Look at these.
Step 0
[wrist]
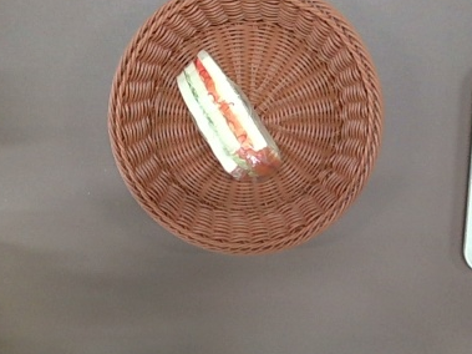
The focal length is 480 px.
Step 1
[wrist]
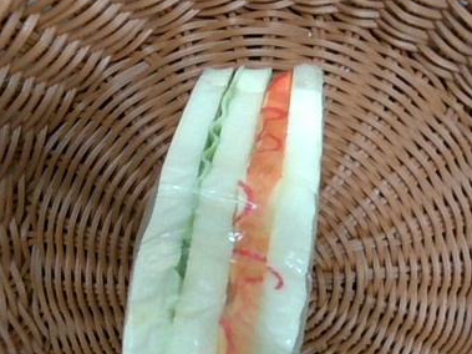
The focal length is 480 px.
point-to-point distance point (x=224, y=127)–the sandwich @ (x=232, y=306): 6.0 cm
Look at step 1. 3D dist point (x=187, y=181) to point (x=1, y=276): 11.6 cm
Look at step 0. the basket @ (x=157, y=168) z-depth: 56.8 cm
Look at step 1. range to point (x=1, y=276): 21.0 cm
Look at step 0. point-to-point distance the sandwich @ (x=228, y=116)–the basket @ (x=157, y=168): 13.5 cm
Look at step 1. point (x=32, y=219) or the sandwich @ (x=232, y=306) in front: the sandwich @ (x=232, y=306)
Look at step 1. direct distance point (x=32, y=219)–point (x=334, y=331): 14.4 cm
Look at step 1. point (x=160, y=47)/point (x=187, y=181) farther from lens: point (x=160, y=47)
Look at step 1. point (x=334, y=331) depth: 21.5 cm
